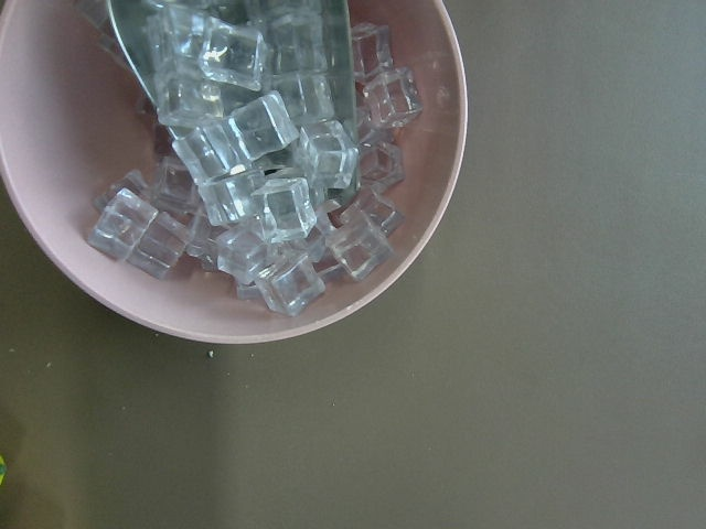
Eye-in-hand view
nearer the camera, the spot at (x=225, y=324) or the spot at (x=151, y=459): The spot at (x=225, y=324)
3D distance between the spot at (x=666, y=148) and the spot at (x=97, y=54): 34.2 cm
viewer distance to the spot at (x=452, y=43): 21.9 cm
